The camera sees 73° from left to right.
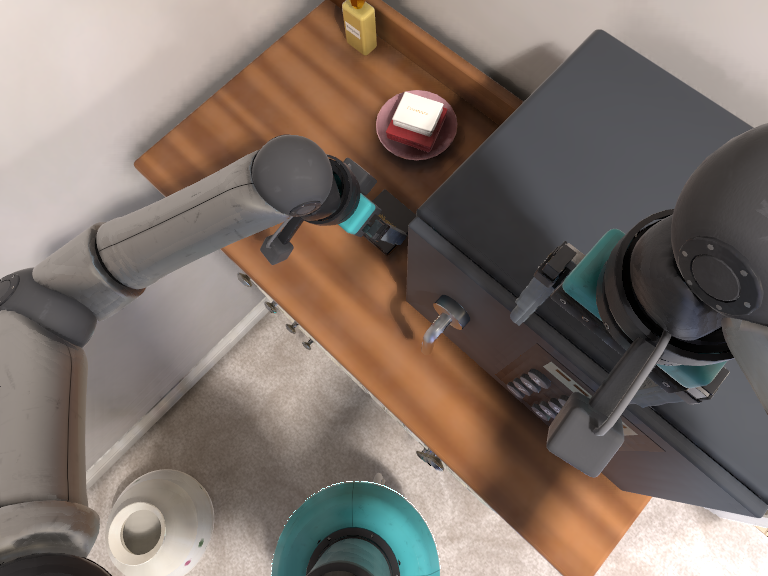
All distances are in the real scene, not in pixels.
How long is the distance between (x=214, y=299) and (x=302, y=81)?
0.702 metres

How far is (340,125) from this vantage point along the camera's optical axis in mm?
786

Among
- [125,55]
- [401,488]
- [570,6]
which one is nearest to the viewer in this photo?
[570,6]

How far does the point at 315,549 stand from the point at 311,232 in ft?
2.312

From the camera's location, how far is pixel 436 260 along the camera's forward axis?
1.551 feet

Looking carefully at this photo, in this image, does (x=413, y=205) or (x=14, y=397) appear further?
(x=413, y=205)

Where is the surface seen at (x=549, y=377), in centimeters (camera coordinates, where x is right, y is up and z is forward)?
(15.7, -8.5, 48.8)

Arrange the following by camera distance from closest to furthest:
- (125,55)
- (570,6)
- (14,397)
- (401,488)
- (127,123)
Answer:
(14,397) → (570,6) → (125,55) → (127,123) → (401,488)

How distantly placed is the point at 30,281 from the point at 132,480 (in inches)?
49.95

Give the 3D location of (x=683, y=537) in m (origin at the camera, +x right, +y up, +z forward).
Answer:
(0.821, -0.684, 1.413)

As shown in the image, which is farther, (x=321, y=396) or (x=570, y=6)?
(x=321, y=396)

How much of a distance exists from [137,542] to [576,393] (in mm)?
1536

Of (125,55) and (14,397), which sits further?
(125,55)

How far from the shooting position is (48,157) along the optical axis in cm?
69.3

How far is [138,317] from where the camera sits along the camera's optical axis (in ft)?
3.673

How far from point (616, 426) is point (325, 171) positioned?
309 millimetres

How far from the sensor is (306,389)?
156.3 cm

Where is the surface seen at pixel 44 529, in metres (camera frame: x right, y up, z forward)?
(-0.204, -0.145, 0.310)

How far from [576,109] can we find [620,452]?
0.333 metres

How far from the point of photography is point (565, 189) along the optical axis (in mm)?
457

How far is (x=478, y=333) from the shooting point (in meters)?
0.555

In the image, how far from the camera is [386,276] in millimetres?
713

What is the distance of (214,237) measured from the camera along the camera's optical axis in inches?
17.67
